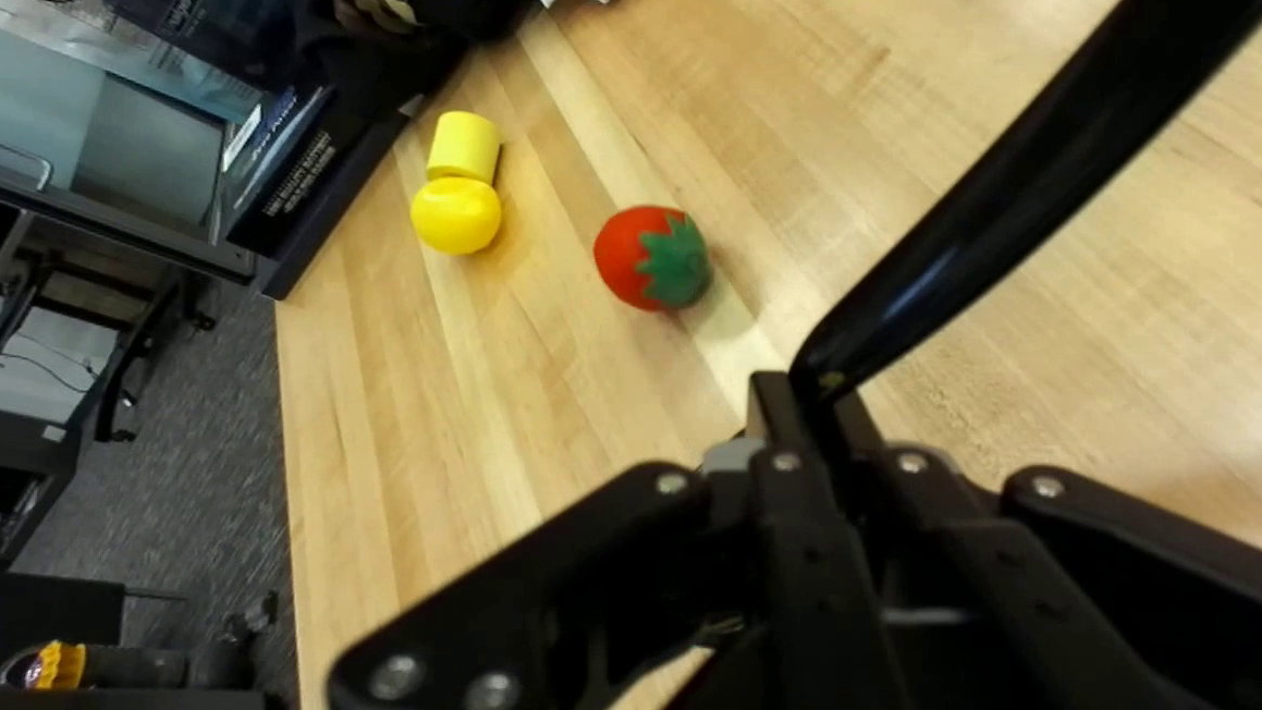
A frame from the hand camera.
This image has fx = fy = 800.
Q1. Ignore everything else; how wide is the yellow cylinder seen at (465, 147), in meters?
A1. 0.039 meters.

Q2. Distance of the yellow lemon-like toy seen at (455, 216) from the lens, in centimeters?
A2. 42.8 centimeters.

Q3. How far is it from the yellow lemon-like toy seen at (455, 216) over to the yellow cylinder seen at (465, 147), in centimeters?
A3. 5.1 centimeters.

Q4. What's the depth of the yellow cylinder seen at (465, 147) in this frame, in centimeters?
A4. 45.5 centimeters.

